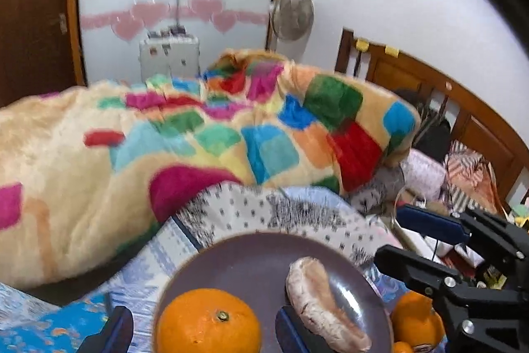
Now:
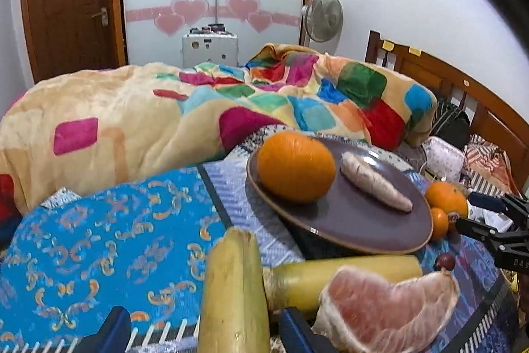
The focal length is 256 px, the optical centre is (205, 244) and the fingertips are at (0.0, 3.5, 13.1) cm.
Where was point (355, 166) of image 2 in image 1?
[301, 303]
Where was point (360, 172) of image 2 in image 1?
[307, 315]
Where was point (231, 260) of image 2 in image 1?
out of view
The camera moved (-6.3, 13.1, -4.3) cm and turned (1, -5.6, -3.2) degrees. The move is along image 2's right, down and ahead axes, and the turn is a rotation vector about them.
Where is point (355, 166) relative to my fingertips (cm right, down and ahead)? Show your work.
Match in image 1: (301, 303)
Lens distortion: too large to triangulate
Estimated depth ~ 21.8 cm
Right of the camera ~ 15.2 cm
Down from the camera ~ -7.9 cm
Offset = (right, down, depth) - fingertips = (15.2, -7.9, 21.8) - (0.0, 3.5, 13.1) = (15.2, -11.4, 8.7) cm
Between the fingers? no
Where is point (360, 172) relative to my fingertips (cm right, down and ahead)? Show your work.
Match in image 1: (307, 315)
Lens distortion: too large to triangulate
Estimated depth ~ 21.0 cm
Right of the camera ~ 15.3 cm
Down from the camera ~ -7.0 cm
Offset = (right, down, depth) - fingertips = (15.3, -7.0, 21.0) - (0.0, 3.5, 13.1) = (15.3, -10.5, 7.9) cm
Between the fingers? no
